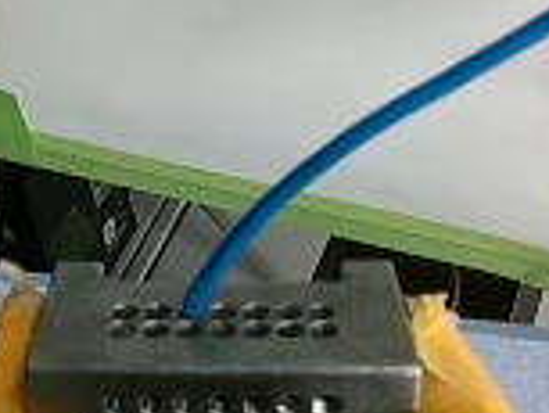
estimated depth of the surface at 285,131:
0.409 metres
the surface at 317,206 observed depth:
0.441 metres
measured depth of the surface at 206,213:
0.976 metres
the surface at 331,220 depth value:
0.442 metres
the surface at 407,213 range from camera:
0.421 metres
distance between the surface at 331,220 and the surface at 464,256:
0.054 metres
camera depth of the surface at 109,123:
0.455 metres
